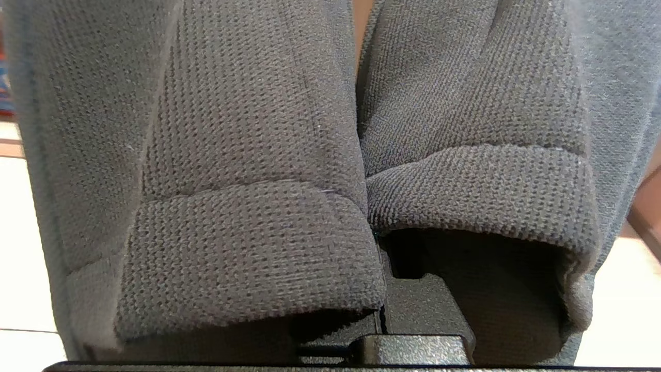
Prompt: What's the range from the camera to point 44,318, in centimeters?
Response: About 67.8 cm.

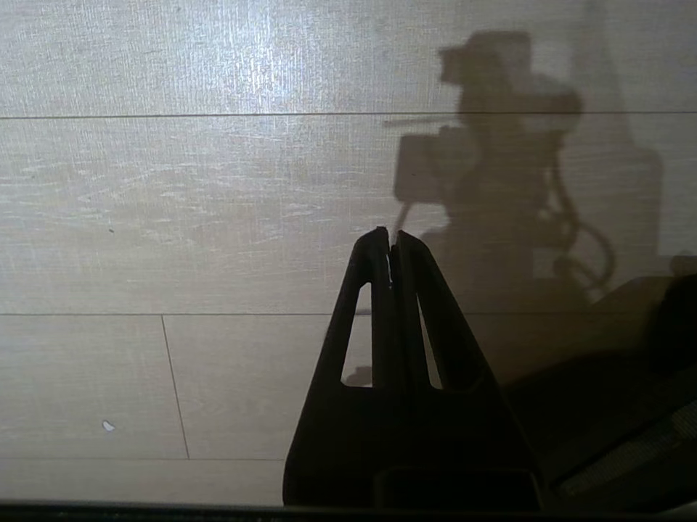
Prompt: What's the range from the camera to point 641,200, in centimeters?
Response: About 43.3 cm.

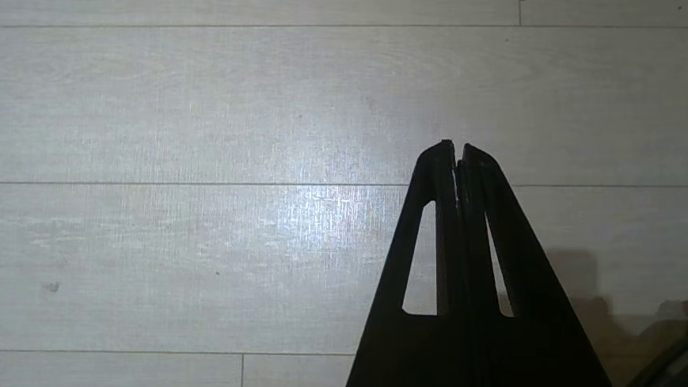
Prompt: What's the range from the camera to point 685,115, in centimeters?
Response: About 56.5 cm.

